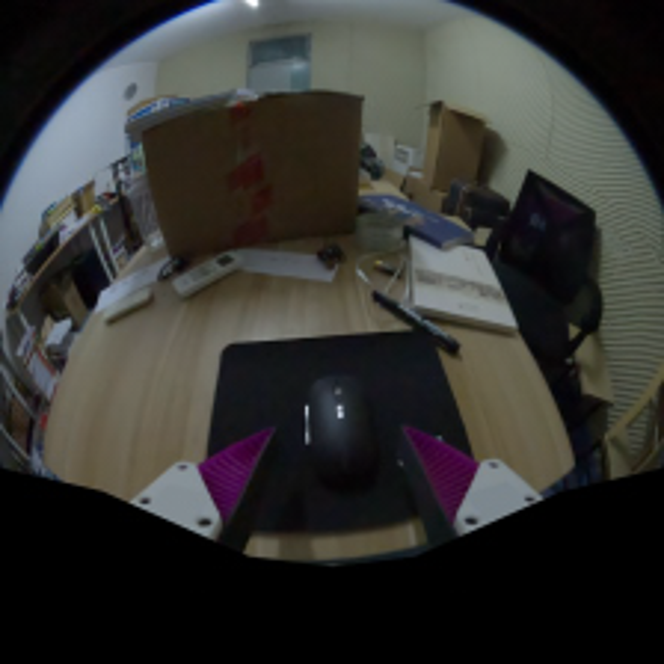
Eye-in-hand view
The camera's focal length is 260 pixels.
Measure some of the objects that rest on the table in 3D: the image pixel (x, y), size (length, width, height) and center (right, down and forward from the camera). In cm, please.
- black pen: [398, 309]; [13.7, 1.6, 1.8]; [10.7, -1.2, 32.9] cm

